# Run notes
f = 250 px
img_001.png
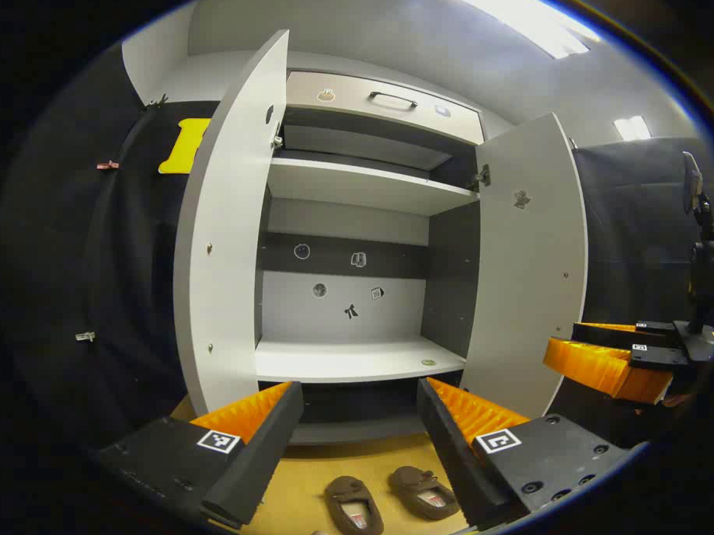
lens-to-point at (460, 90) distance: 138.3 centimeters
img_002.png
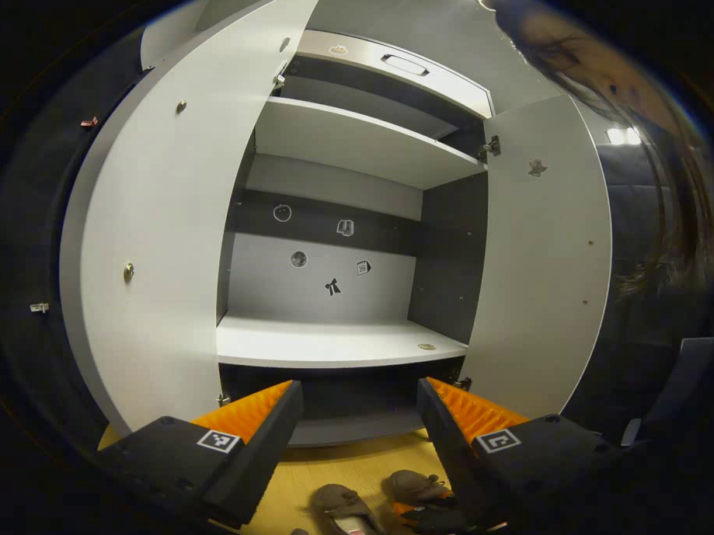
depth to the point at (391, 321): 66.5 centimeters
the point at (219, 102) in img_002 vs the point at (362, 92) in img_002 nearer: the point at (219, 102) in img_002
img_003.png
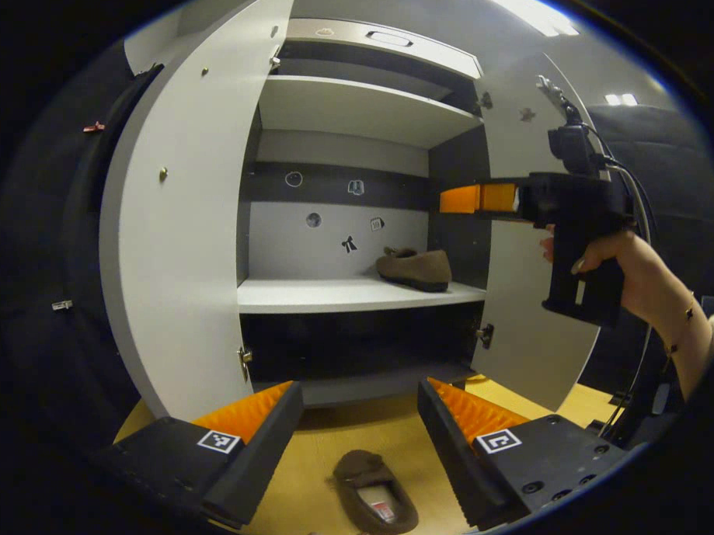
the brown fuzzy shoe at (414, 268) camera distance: 48.9 centimeters
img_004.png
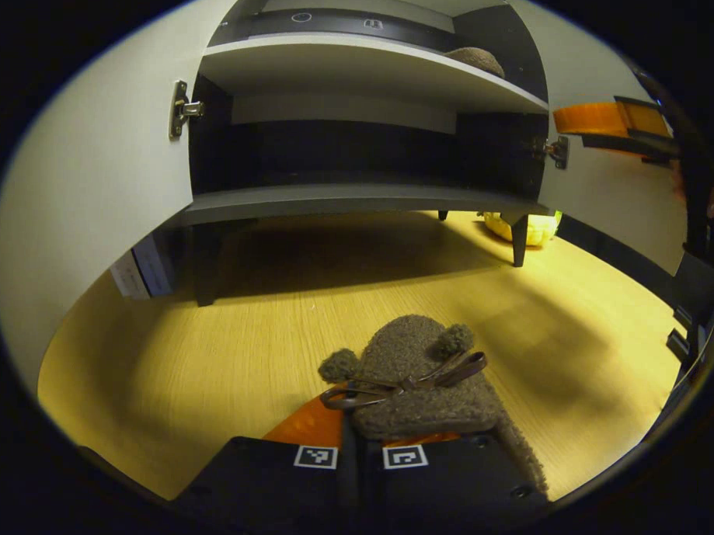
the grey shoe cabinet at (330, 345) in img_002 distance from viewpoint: 42.3 centimeters
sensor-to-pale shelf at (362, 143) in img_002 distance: 47.4 centimeters
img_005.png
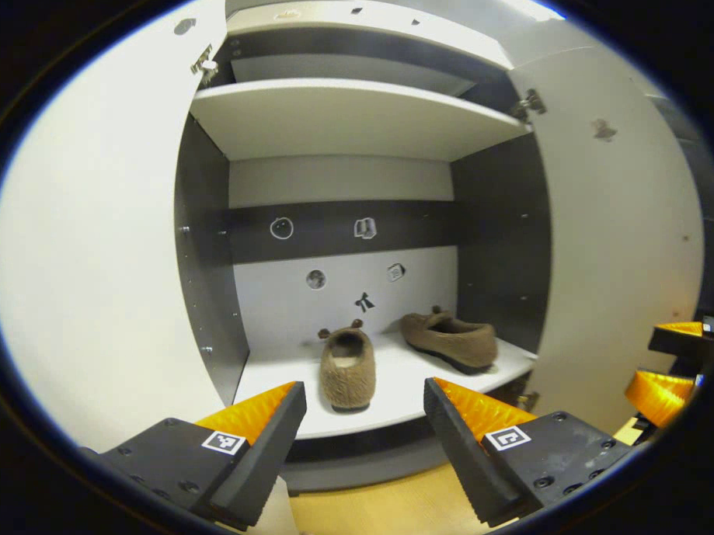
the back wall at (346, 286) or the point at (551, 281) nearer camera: the point at (551, 281)
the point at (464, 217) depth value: 52.2 centimeters
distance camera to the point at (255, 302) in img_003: 35.3 centimeters
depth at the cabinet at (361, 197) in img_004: 22.9 centimeters
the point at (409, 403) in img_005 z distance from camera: 29.0 centimeters
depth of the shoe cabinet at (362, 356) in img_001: 57.0 centimeters
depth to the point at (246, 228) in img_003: 53.1 centimeters
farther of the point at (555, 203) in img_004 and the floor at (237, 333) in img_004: the point at (555, 203) in img_004
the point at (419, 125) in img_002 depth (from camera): 58.7 centimeters
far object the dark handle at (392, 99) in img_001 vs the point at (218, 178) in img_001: the dark handle at (392, 99) in img_001
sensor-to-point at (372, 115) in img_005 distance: 30.4 centimeters
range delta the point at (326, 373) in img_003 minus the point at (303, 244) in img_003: -15.2 centimeters
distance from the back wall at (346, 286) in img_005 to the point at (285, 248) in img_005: 15.0 centimeters
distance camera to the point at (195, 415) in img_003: 12.7 centimeters
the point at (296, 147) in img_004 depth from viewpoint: 41.9 centimeters
